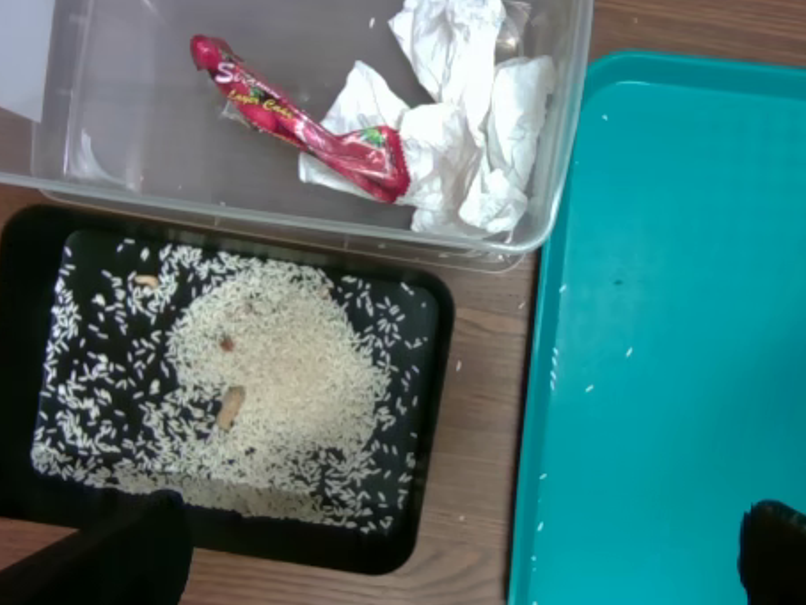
Query: State the distance between the gripper fingertips and the teal tray at [748, 256]. Report lengths in centimetres.
Result: 35.3 centimeters
Query: State the distance between the gripper fingertips and the red wrapper at [363, 155]. Report lengths in centimetres.
Result: 28.4 centimeters
Query: State the distance between the gripper fingertips and the black tray at [11, 492]. Report lengths in centimetres.
Result: 41.1 centimeters
